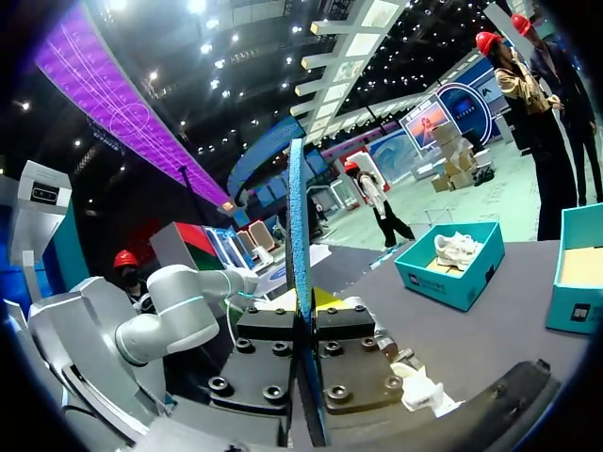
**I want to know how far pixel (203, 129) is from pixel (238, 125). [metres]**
Around 1.416 metres.

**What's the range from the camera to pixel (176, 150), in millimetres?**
Around 5831 millimetres.

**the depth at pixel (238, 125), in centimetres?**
Around 680.0 centimetres.

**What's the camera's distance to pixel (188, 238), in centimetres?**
Around 501.1 centimetres.

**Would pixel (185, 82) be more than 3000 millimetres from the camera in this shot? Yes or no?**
Yes.

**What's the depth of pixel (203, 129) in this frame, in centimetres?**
Around 602.5 centimetres.

